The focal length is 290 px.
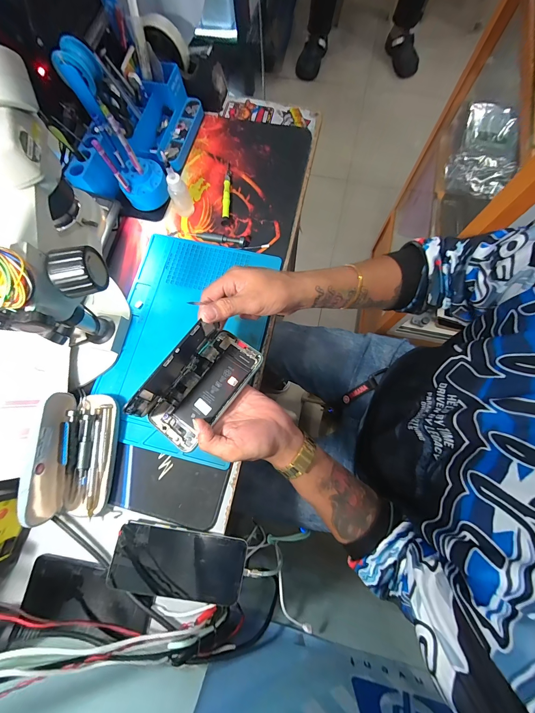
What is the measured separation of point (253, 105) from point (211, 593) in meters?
0.928

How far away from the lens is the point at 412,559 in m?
0.300

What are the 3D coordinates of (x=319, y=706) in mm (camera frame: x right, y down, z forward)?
(62, 415, 341)

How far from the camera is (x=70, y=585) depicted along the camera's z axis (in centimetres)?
40.5

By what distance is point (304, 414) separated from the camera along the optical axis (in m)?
1.103

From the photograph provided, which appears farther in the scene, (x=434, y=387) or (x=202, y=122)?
(x=202, y=122)

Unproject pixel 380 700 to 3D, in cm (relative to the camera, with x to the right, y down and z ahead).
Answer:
(14.5, 44.0, 36.7)

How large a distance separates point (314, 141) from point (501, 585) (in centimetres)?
66.9

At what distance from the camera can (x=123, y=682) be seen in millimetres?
312

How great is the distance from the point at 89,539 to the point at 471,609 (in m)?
0.430

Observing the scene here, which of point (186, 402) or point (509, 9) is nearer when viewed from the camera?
point (186, 402)

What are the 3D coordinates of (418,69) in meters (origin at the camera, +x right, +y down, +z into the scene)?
(0.842, -1.602, 1.602)

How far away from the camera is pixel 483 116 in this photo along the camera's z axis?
58.5cm

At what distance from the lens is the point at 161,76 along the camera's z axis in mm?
479

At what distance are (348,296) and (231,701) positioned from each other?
48.1 cm

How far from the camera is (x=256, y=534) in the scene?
0.546 m

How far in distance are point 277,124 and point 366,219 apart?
1021 mm

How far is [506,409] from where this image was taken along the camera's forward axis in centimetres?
24.8

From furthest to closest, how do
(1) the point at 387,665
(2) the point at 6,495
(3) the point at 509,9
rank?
(3) the point at 509,9
(1) the point at 387,665
(2) the point at 6,495

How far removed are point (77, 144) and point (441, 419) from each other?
0.660 m

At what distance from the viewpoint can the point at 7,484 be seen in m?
0.366

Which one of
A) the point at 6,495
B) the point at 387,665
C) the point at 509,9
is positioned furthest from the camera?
the point at 509,9
